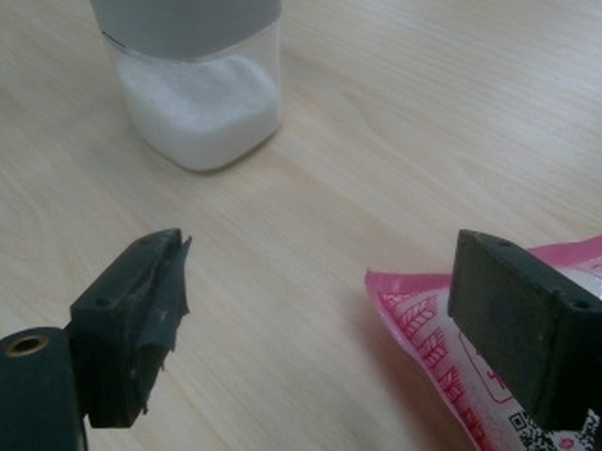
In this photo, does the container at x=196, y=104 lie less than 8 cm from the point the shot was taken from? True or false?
false
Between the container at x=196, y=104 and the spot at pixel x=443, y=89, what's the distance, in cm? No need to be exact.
They're about 16 cm apart.
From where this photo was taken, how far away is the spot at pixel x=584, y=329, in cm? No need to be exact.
The depth is 7 cm.
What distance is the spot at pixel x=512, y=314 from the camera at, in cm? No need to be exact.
Roughly 8 cm from the viewpoint.
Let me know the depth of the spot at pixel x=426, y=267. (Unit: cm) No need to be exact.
Close to 19 cm.
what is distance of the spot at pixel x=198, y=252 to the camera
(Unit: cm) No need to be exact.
19 cm, roughly.
